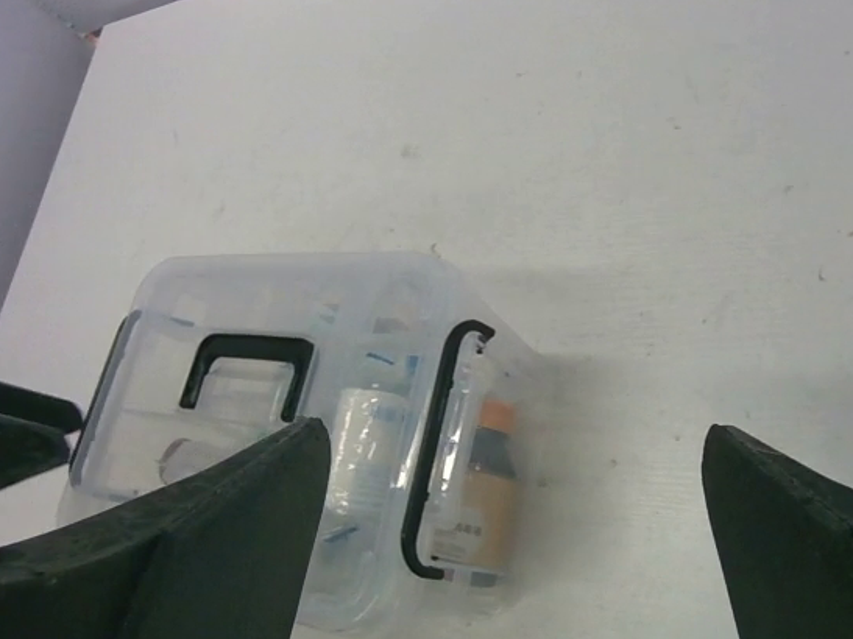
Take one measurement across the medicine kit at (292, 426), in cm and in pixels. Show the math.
Real size ≈ 24.8 cm
Edge pixels: (97, 390), (533, 472)
Apparent size = √((533 − 97)² + (472 − 390)²) = 444 px
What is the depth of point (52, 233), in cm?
70.3
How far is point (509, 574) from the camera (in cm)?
38.2
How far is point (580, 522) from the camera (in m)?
0.376
